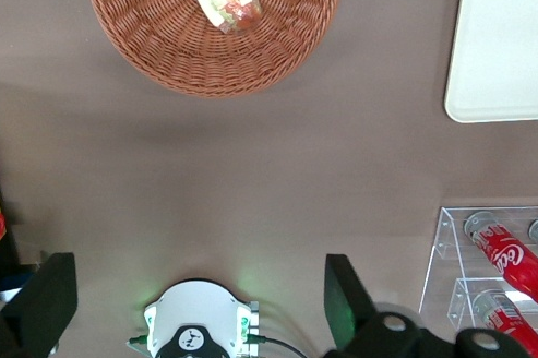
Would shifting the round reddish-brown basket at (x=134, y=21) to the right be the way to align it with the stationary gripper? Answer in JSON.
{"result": true}
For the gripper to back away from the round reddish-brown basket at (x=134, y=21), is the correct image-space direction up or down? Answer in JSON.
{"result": "down"}
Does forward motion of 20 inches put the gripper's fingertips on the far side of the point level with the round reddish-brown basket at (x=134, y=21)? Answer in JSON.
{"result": true}
